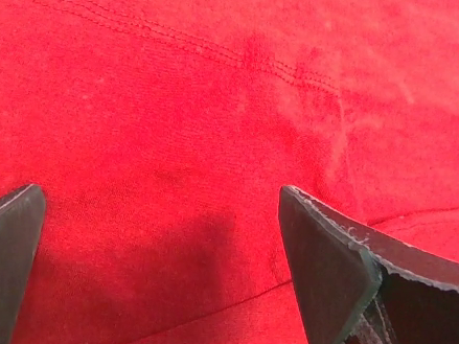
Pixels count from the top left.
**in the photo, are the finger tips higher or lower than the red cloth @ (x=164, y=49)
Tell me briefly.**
The finger tips are lower in the photo.

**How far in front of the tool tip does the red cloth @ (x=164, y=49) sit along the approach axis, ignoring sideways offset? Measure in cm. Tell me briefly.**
6 centimeters from the fingertips.

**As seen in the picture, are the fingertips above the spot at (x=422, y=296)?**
Yes.

